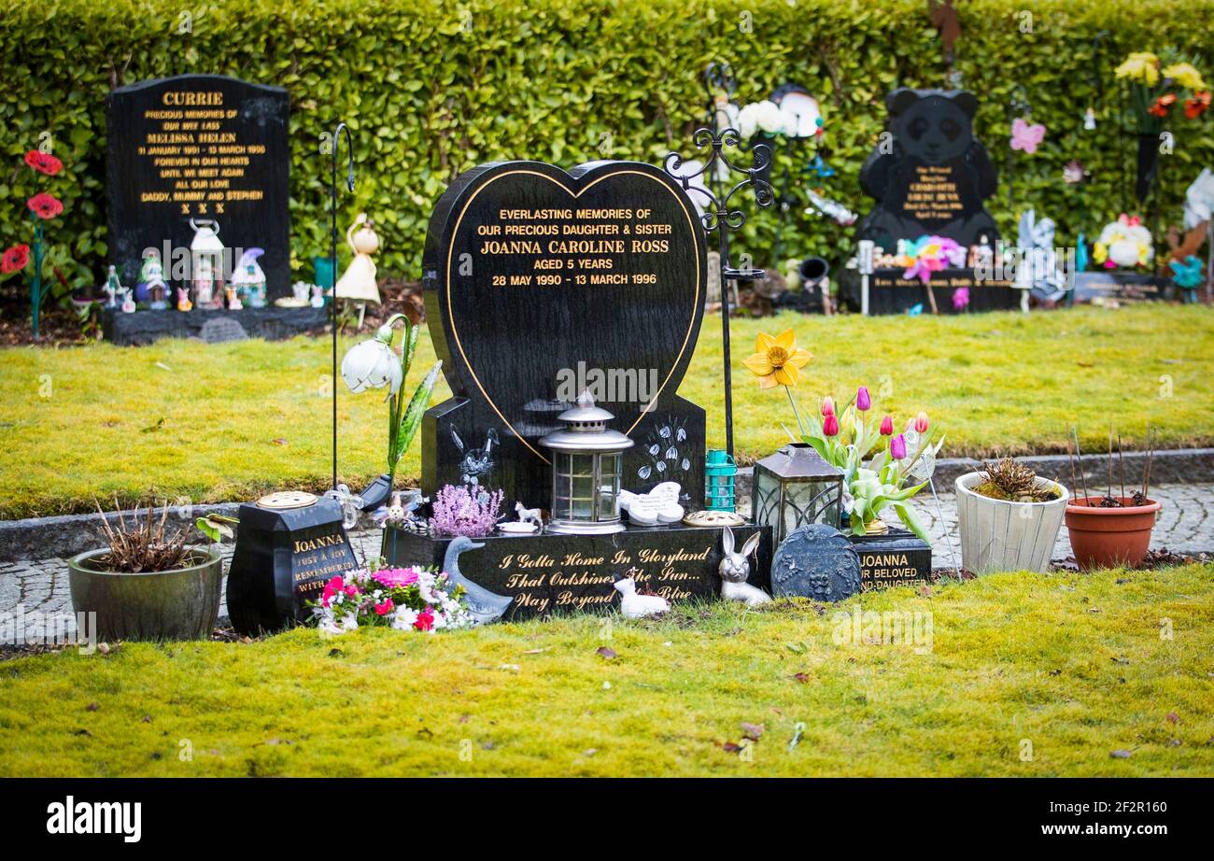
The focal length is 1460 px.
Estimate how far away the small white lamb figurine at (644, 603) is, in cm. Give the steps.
Edges: (619, 603), (669, 603)
Physical size ≈ 24.4 cm
Size in the image = 669 − 619 = 50 px
Depth = focal length × physical size ÷ size in the image = 1460 × 24.4 ÷ 50 = 712.5 cm
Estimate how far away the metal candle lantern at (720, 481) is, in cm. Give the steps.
Edges: (721, 449), (719, 511)
Physical size ≈ 33.0 cm
Size in the image = √((721 − 719)² + (511 − 449)²) = 62 px
Depth = focal length × physical size ÷ size in the image = 1460 × 33.0 ÷ 62 = 777.1 cm
